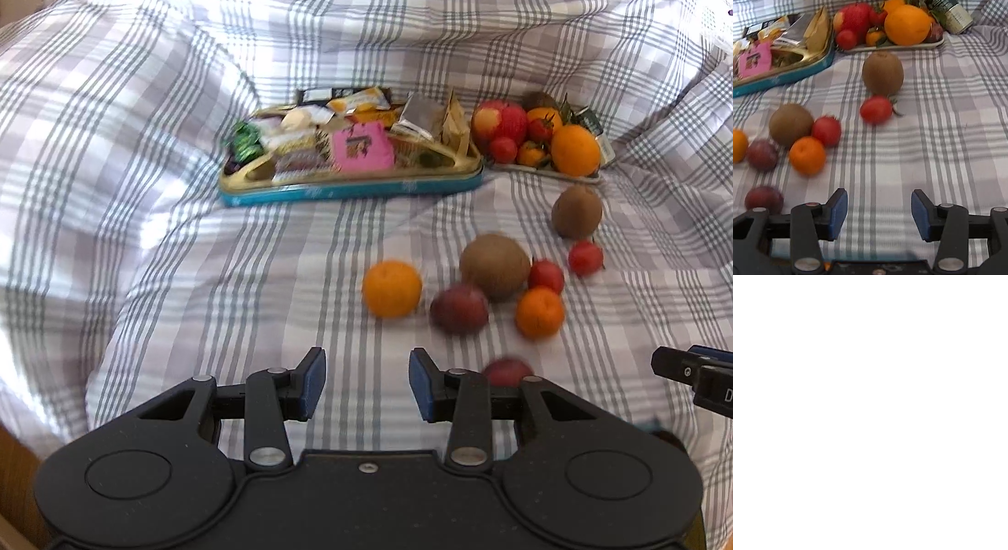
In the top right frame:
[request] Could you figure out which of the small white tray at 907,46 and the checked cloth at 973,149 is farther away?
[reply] small white tray
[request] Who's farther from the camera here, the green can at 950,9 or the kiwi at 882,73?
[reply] green can
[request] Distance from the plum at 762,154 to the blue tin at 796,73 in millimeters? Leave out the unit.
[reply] 161
